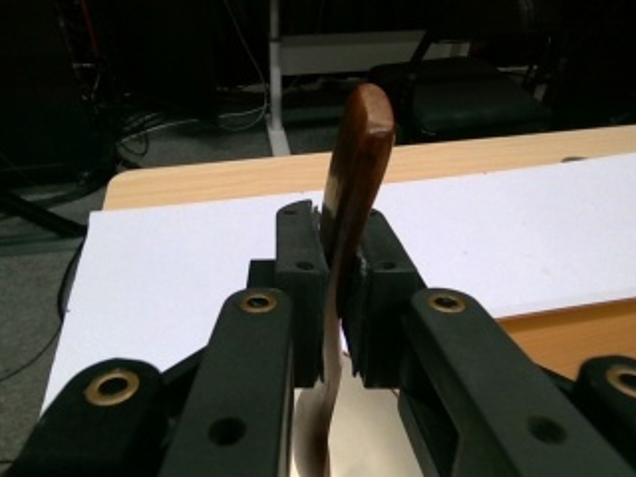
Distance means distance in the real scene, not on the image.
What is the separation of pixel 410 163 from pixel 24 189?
1.472m

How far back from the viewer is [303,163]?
498mm

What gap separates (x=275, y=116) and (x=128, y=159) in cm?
62.2

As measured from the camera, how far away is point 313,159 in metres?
0.507

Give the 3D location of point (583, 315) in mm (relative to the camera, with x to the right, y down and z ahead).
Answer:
(190, 55, 316)

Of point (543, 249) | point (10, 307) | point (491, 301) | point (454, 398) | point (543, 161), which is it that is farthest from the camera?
point (10, 307)

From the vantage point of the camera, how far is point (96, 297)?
31.2cm

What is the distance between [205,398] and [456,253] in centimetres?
33.9

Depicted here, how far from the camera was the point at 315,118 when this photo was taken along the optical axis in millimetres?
2014

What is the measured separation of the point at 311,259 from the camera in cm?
8.6

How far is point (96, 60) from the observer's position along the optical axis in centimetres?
156.2

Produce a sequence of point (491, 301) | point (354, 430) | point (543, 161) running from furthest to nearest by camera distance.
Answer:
point (543, 161)
point (491, 301)
point (354, 430)

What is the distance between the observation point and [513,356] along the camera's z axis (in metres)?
0.063

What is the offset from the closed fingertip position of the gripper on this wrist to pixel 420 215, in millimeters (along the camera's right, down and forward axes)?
(89, -23, 291)

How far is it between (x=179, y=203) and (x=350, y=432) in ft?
0.981

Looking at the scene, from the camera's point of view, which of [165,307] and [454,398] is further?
[165,307]

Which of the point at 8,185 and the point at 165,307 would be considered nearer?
the point at 165,307

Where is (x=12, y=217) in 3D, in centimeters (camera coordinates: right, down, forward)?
(-101.8, -7.0, 138.5)

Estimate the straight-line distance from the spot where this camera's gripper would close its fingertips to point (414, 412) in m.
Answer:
0.046

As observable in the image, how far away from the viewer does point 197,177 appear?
18.52 inches

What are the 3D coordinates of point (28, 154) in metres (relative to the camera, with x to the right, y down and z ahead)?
(-0.956, -0.280, 1.375)

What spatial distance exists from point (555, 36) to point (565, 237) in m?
1.096

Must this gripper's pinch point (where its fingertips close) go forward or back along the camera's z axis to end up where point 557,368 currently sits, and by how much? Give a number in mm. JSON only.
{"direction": "forward", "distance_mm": 175}

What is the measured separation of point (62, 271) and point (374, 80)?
105.1 cm

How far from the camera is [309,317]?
83mm

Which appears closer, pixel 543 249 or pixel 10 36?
pixel 543 249

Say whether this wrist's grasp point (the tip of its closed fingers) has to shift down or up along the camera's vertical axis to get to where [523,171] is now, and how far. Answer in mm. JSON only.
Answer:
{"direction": "up", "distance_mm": 73}
